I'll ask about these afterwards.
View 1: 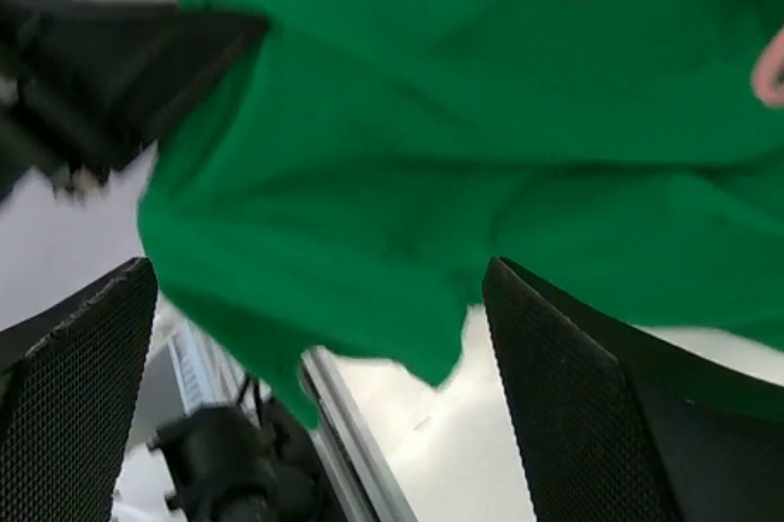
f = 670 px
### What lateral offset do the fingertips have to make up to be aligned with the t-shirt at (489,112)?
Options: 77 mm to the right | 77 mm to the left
77 mm to the right

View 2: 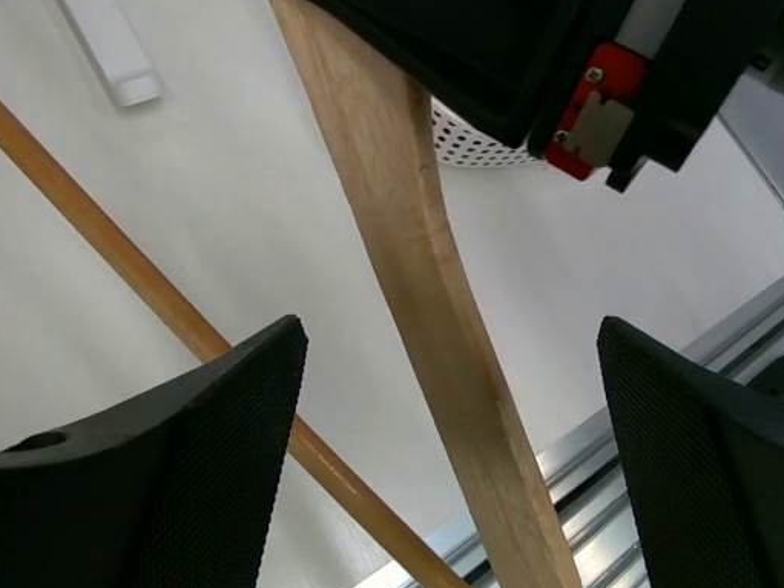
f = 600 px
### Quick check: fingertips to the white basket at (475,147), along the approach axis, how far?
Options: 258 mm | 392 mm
258 mm

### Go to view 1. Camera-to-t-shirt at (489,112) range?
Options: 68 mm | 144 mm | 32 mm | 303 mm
303 mm

